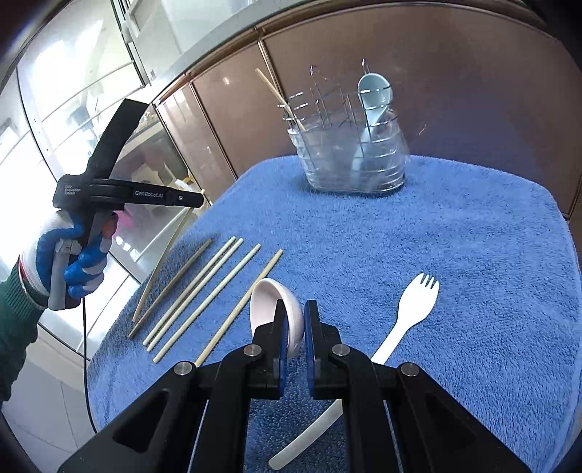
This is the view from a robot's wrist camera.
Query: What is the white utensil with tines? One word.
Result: Fork
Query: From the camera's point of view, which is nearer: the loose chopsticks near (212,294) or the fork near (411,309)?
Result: fork
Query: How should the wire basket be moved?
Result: Keep it upright and lift it steadily so the utensils inside don't fall out.
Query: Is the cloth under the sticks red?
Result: No, the cloth under the sticks is blue.
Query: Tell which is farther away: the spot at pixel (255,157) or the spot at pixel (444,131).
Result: spot at pixel (255,157)
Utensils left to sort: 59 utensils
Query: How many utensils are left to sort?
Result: There are 59 utensils left to sort.
